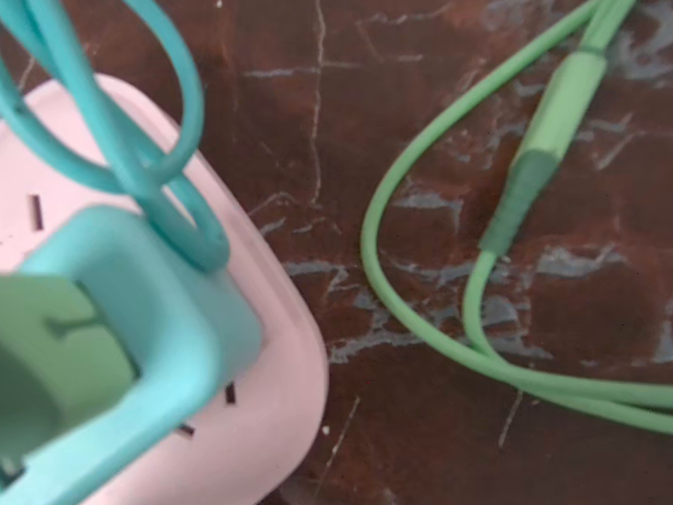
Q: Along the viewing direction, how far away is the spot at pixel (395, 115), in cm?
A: 12.9 centimeters from the camera.
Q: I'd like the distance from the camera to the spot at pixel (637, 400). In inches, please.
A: 4.9 inches, roughly.
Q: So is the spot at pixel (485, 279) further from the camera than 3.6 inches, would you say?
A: yes
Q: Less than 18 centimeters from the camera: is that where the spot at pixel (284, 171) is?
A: yes
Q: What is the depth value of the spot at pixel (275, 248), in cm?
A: That's 12.7 centimeters.
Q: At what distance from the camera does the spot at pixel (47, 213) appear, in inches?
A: It's about 3.8 inches away.
